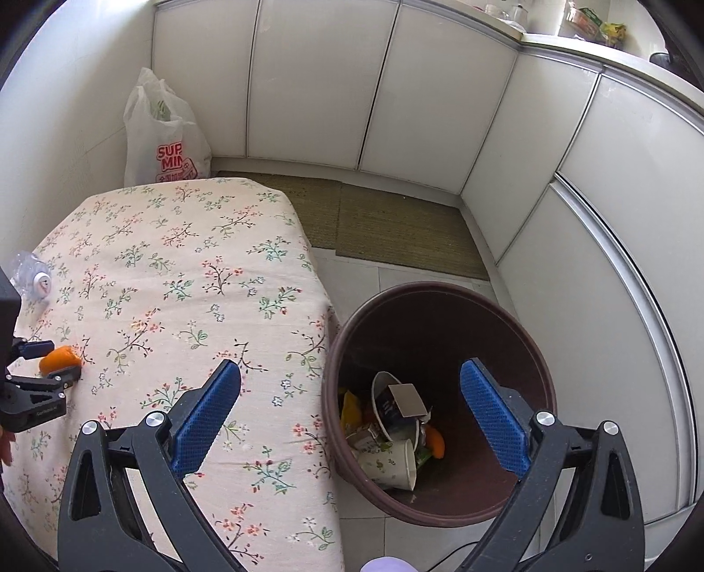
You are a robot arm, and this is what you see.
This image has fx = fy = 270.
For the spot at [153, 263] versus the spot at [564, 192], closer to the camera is the spot at [153, 263].
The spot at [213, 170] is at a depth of 864 millimetres.
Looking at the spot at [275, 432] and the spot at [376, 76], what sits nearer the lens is the spot at [275, 432].
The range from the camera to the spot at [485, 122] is 712 millimetres.
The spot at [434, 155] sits 833 millimetres from the camera.
